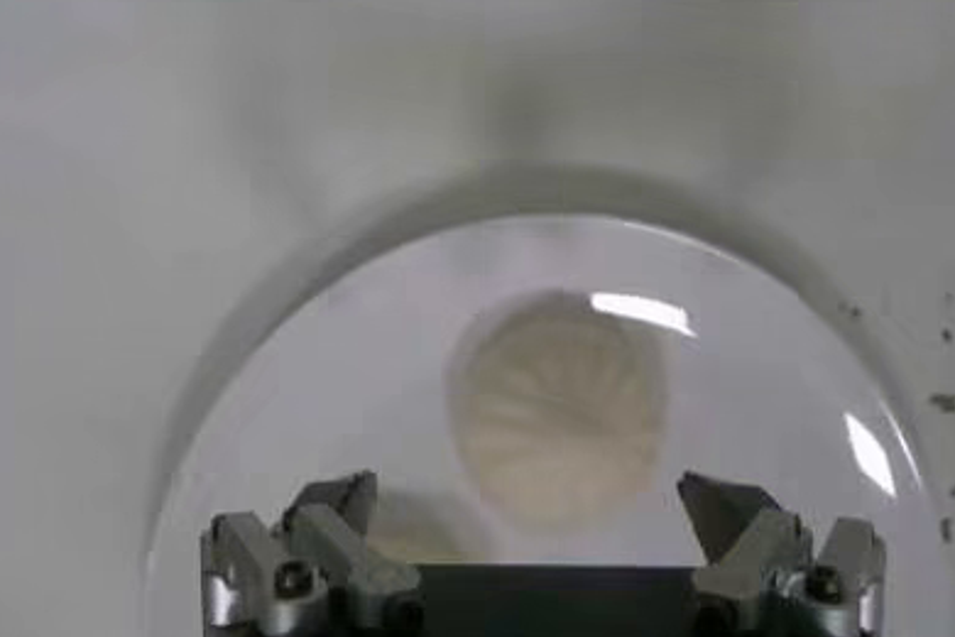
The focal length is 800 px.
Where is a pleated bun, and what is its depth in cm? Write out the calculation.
Position in the image: (564, 410)
Endpoints: (554, 525), (561, 290)
Size in the image = √((561 - 554)² + (525 - 290)²) = 235 px
Actual size ≈ 9.7 cm
Distance from the camera = focal length × actual size / size in the image = 800 × 9.7 / 235 = 33.0 cm
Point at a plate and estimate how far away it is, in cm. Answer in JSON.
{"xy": [290, 363], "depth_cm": 30.1}
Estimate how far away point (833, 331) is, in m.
0.324
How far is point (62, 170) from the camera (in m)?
0.315
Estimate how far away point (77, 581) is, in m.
0.310
